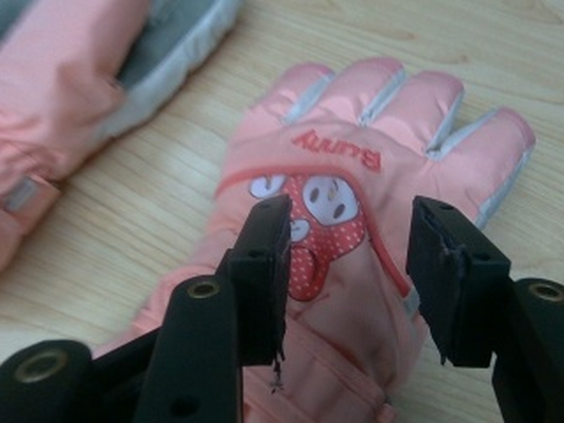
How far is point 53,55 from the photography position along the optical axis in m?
0.141

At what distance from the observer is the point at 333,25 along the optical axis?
0.215 metres

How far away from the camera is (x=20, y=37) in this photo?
0.144m

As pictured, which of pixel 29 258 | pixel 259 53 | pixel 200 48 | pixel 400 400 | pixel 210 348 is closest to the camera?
pixel 210 348

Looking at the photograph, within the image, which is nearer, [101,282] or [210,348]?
[210,348]

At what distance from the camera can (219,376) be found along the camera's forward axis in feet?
0.169

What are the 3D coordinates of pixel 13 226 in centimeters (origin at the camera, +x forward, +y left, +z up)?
(13.8, 9.2, -0.5)

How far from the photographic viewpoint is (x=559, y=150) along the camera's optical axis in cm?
18.4

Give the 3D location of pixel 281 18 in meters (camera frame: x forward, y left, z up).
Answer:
(0.217, 0.000, 0.109)

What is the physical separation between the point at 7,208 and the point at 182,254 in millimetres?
61

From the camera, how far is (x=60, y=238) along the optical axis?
0.163 metres

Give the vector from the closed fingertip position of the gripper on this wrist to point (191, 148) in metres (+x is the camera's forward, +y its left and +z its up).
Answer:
(0.070, 0.060, 0.035)

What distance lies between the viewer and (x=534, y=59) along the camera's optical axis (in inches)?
8.24

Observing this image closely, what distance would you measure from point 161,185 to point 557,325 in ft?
0.504

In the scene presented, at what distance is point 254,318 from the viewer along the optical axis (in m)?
0.074

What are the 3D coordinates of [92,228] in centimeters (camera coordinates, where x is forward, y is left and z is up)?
(16.5, 7.8, -0.7)

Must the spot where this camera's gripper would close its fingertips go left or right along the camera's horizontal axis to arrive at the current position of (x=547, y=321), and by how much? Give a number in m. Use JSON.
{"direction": "right", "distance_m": 0.024}

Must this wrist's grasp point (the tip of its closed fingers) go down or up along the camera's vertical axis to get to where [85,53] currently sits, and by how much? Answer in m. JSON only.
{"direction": "up", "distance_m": 0.064}

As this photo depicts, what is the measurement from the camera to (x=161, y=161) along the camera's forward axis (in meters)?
0.178

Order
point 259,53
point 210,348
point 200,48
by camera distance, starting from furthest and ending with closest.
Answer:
point 259,53 → point 200,48 → point 210,348

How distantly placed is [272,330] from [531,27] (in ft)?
0.826

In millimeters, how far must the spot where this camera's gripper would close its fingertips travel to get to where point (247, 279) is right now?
46

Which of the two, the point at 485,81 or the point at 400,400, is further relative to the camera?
the point at 485,81

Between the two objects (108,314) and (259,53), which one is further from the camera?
(259,53)

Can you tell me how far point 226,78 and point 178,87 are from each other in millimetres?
24

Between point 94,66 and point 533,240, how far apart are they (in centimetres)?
19.5

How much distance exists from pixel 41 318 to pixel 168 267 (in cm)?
4.8
